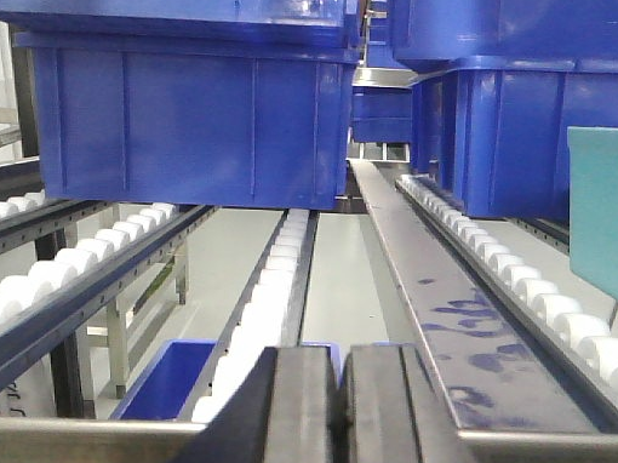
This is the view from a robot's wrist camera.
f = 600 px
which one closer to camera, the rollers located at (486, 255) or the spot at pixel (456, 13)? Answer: The rollers located at (486, 255)
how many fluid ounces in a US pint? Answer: 16 fluid ounces
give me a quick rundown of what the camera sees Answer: The view looks along a flow rack with rows of white plastic rollers on metal rails. Large blue plastic bins sit toward the back, and a teal object is partly visible at the right edge. Dark gripper fingers stick up from the bottom of the frame.
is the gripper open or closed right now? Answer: Closed, or very nearly
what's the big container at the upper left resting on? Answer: It's resting on the roller tracks of the rack.
